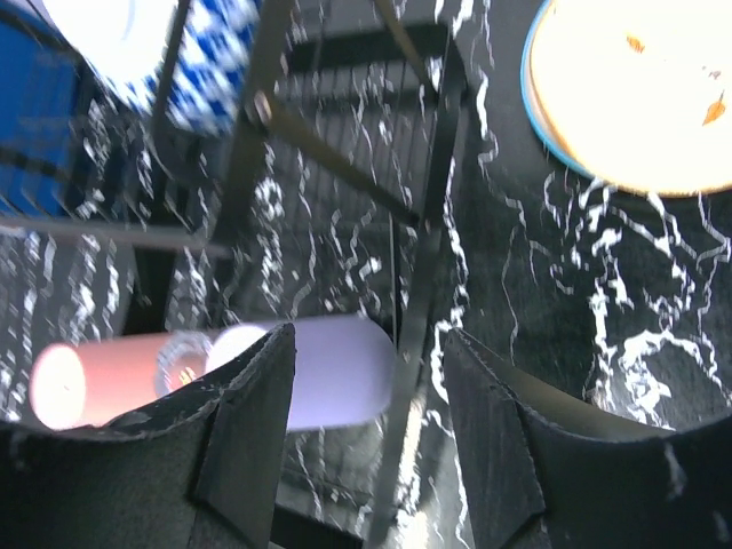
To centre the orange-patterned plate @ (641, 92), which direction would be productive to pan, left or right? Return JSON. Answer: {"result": "right"}
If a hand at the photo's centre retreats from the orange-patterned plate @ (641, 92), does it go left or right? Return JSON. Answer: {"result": "left"}
